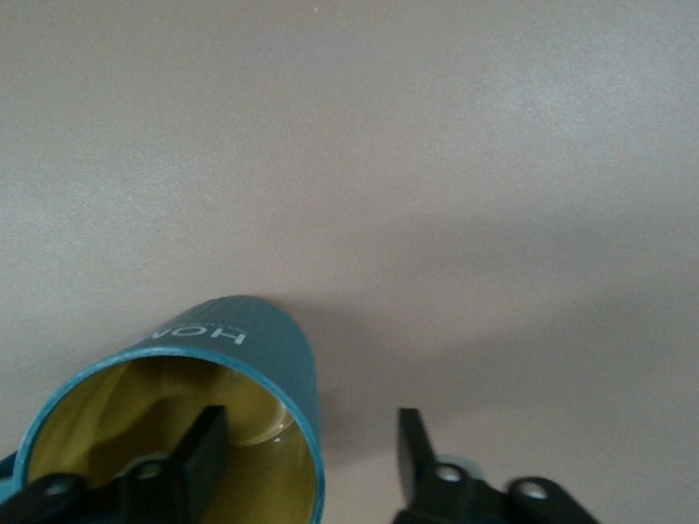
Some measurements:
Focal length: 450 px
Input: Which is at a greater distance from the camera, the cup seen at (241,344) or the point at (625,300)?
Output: Of the cup seen at (241,344) and the point at (625,300), the one farther from the camera is the point at (625,300).
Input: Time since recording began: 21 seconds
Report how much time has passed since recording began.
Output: 21 seconds
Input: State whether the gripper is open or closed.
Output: open
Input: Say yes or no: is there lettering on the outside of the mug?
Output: yes
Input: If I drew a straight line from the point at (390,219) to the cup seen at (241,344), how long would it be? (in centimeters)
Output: Measured in 3D, the distance from the point at (390,219) to the cup seen at (241,344) is 10 centimetres.
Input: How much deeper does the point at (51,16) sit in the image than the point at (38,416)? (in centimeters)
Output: Depth-wise, the point at (51,16) exceeds the point at (38,416) by 8 centimetres.
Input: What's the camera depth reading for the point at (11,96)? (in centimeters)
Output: The depth at the point at (11,96) is 20 centimetres.
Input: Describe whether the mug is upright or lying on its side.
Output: lying on its side
